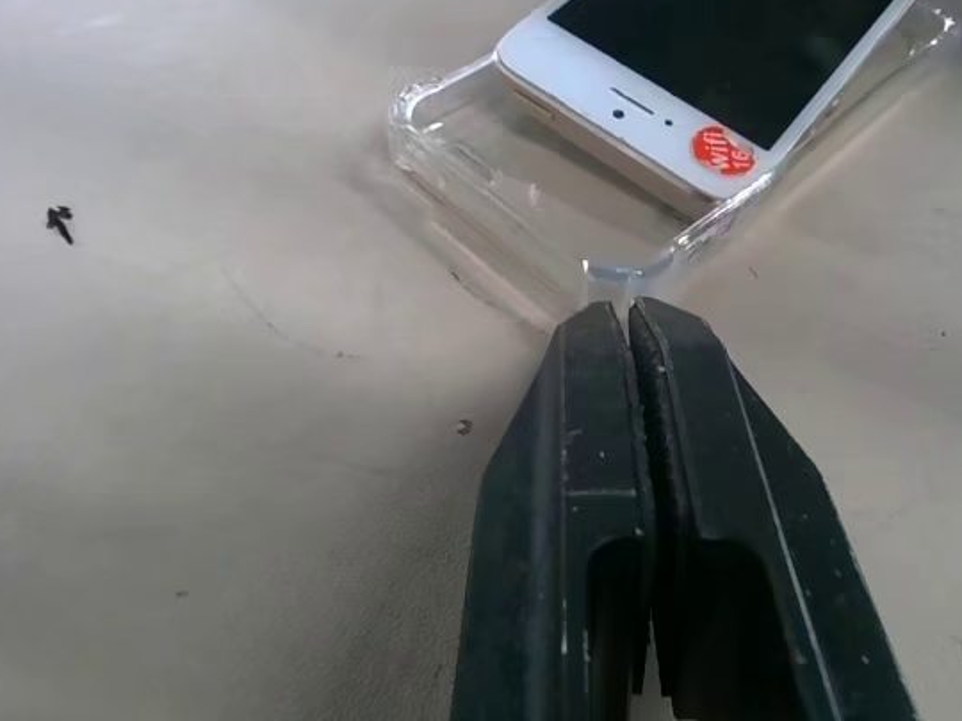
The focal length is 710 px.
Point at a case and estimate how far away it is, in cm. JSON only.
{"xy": [537, 226], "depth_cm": 12.0}
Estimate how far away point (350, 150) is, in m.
0.13
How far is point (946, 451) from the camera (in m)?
0.10
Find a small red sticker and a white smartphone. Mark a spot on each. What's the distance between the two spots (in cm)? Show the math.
Small red sticker: pixel (715, 146), depth ≈ 11.9 cm
White smartphone: pixel (692, 54), depth ≈ 13.1 cm
Offset across the image ≈ 2.0 cm
Depth offset = 13.1 − 11.9 = 1.2 cm
Total distance = √(offset across the image² + depth offset²) = √(2.0² + 1.2²) = 2.3 cm
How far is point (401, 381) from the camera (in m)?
0.10
